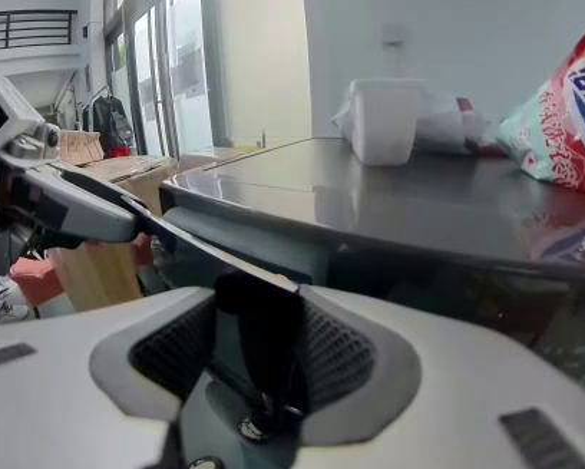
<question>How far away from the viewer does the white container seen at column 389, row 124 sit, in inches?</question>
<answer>The white container seen at column 389, row 124 sits about 8.0 inches away.</answer>
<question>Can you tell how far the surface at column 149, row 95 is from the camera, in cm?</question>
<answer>Maybe 177.5 centimetres.</answer>
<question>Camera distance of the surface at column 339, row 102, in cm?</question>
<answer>About 84.9 centimetres from the camera.</answer>
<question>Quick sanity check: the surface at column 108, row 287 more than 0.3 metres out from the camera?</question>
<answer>Yep</answer>
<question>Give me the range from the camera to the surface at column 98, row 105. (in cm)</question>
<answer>I'd say 157.3 centimetres.</answer>
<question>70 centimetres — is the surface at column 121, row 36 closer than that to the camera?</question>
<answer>Nope</answer>
